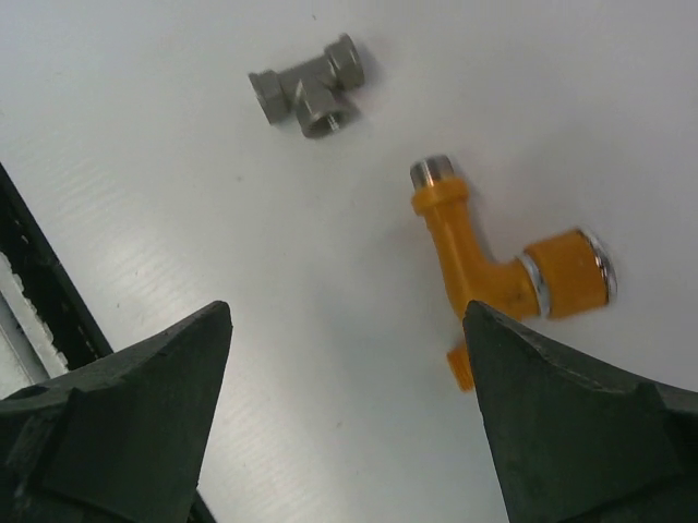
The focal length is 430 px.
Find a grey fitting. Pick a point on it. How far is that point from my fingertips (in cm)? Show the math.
Where the fingertips would meet: pixel (347, 309), depth: about 14.9 cm
Grey fitting: pixel (307, 87), depth: about 20.5 cm
Forward = object depth - fingertip depth = 20.5 - 14.9 = 5.6 cm
Right of the fingertips: about -2.0 cm
Down from the fingertips: about -10.1 cm
Total distance = sqrt(forward^2 + right^2 + down^2) = sqrt(5.6^2 + (-2.0)^2 + (-10.1)^2) = 11.7 cm
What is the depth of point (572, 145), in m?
0.223
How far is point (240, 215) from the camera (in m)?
0.219
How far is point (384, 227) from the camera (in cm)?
21.8
